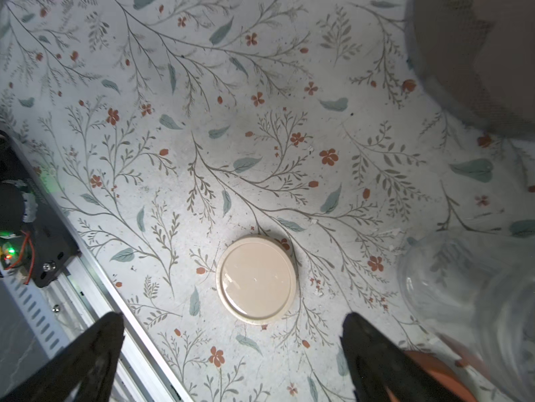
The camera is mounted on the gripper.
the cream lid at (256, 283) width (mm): 77
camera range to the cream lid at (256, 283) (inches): 8.7
